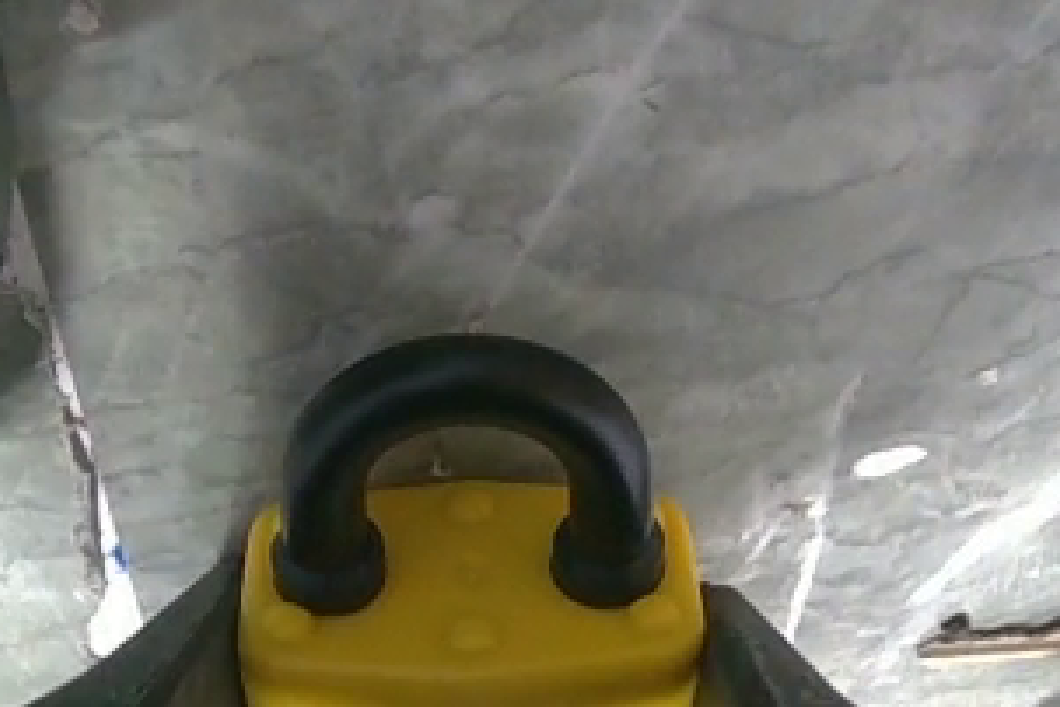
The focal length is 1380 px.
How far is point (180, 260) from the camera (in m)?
0.11
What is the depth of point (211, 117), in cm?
10.4
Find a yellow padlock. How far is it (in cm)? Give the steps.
Position in the image: (467, 652)
Edges: (243, 610), (701, 610)
Apparent size = 701 − 243 = 458 px
Physical size ≈ 4.3 cm
Depth = focal length × physical size / apparent size = 1380 × 4.3 / 458 = 13.0 cm
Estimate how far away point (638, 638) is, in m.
0.13
